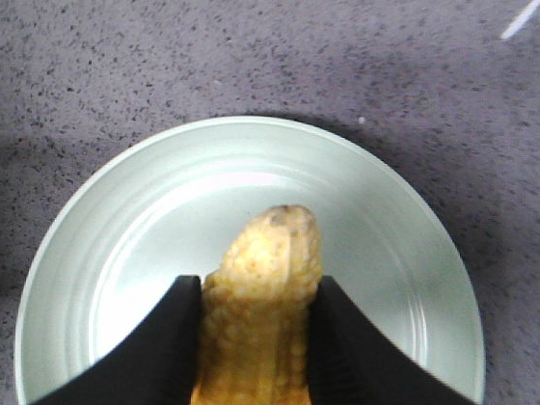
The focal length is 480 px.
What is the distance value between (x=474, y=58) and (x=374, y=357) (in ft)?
0.68

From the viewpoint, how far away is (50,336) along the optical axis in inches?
8.43

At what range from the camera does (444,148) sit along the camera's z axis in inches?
9.38

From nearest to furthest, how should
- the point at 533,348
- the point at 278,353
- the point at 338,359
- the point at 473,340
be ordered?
the point at 338,359, the point at 278,353, the point at 473,340, the point at 533,348

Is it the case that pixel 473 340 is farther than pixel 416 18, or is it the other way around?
pixel 416 18

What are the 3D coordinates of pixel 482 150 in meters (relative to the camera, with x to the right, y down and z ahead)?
(0.104, -0.025, 0.239)

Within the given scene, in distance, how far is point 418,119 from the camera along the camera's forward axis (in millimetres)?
239

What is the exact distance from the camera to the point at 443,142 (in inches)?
9.39

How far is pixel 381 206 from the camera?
21.5 centimetres

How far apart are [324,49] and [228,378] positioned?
0.592 feet

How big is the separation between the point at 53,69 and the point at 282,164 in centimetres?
12.8

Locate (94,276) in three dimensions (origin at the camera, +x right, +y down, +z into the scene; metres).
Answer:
(-0.082, 0.034, 0.223)

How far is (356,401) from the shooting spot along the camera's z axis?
7.3 cm

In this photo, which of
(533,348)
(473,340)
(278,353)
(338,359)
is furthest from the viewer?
(533,348)

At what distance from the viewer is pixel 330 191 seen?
8.65 inches

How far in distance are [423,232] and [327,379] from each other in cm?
13.1

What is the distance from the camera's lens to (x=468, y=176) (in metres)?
0.24

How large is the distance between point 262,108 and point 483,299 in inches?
5.56

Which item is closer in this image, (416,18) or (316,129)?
(316,129)

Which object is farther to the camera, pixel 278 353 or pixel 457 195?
pixel 457 195

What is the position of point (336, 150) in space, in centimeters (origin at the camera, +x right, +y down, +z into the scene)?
(3.0, -2.3, 21.4)

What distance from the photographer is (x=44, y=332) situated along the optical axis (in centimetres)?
21.3

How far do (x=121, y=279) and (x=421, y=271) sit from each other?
0.14 metres
